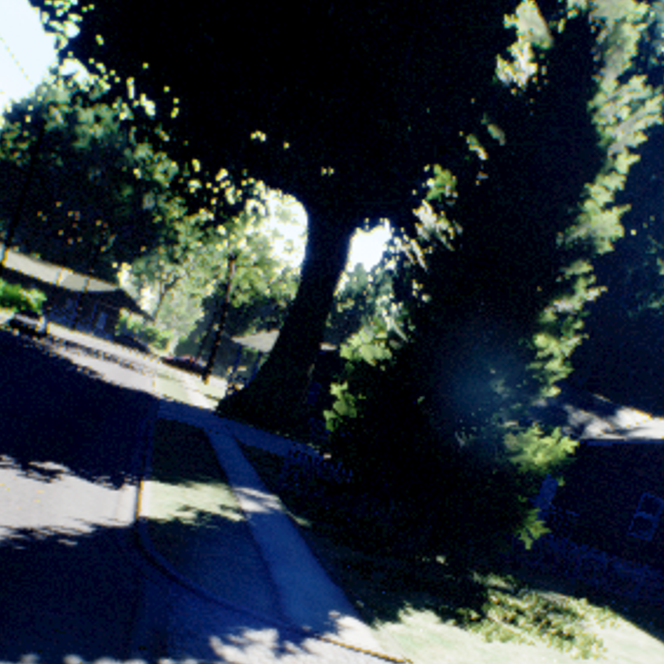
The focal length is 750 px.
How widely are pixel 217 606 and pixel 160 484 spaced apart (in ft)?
22.4

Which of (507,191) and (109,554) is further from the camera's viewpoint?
(507,191)

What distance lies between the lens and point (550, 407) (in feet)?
84.6

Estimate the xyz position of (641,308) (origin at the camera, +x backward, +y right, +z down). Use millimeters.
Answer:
(-44420, 18423, -1206)

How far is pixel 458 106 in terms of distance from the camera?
34420 millimetres

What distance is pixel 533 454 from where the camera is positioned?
1657 centimetres

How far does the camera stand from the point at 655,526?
25.2 meters

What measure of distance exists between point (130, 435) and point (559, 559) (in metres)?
14.8

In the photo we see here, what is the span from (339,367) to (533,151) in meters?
38.0

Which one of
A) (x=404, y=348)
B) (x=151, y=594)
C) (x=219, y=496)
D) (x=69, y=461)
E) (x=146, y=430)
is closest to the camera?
(x=151, y=594)

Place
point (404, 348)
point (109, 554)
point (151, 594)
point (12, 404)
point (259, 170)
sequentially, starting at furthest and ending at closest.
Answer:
point (259, 170) → point (12, 404) → point (404, 348) → point (109, 554) → point (151, 594)

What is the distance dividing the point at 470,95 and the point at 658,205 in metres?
11.3

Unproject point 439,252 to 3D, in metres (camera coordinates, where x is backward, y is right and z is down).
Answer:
(-17.84, 2.53, -1.70)

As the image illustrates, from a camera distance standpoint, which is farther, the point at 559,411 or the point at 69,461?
the point at 559,411

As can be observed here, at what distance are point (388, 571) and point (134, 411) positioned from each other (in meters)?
16.3

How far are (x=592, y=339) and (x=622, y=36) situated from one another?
104 ft

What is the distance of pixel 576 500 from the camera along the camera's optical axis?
990 inches

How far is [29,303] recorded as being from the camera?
79.0 m

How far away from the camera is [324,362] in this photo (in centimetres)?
5521

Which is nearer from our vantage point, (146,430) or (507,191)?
(507,191)

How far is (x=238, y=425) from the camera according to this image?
3860cm

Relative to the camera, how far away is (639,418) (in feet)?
97.8

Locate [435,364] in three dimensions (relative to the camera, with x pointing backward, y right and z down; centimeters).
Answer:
(-1683, 233, 81)
